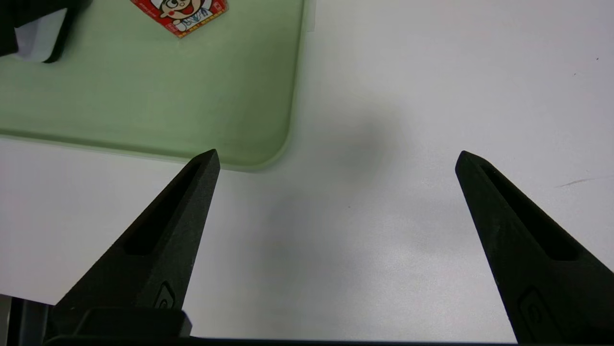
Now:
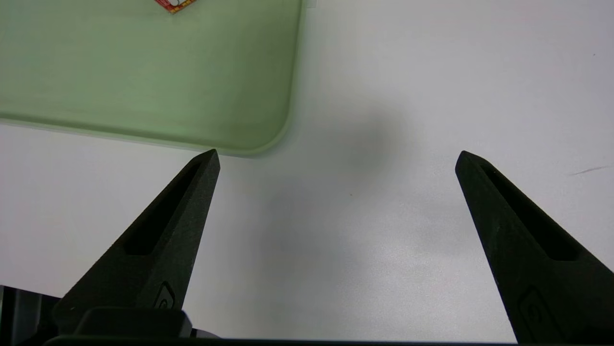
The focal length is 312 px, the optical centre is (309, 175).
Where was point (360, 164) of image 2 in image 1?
[357, 174]
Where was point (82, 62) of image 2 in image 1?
[95, 80]
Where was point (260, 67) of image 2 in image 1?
[262, 83]
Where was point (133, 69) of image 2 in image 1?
[142, 86]
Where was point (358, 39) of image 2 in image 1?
[354, 56]
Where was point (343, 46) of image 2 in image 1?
[340, 63]
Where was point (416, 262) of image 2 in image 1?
[413, 268]
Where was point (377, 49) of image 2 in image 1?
[372, 65]
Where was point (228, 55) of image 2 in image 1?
[232, 73]
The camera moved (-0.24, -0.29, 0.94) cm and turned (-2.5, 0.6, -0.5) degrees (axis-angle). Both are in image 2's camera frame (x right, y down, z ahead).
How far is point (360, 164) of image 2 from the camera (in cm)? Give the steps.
Match in image 1: (357, 174)
Lens distortion: small
Corrected for the turn = (357, 174) rotated by (2.5, -0.6, 0.5) degrees = (354, 161)
Parallax in x = 354 - 360 = -6 px, too small to triangulate
Depth ≈ 21.9 cm
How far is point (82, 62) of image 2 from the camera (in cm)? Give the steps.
Match in image 1: (95, 80)
Lens distortion: small
Corrected for the turn = (95, 80) rotated by (2.5, -0.6, 0.5) degrees = (88, 62)
Parallax in x = 88 - 82 = 6 px, too small to triangulate
Depth ≈ 24.4 cm
